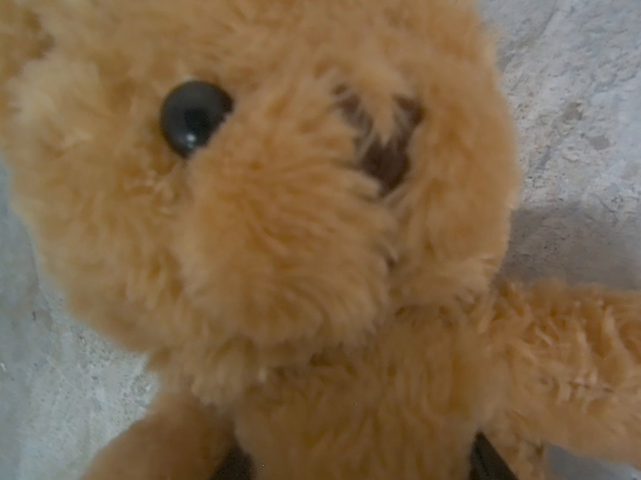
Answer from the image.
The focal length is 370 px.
Which way should the camera pan to bring the glossy black eye to the centre of the view, left or right?
(A) right
(B) left
-> (B)
Sorting detections by x descending, would the glossy black eye come after or before an object sitting exactly at the image centre?
(A) after
(B) before
-> (A)
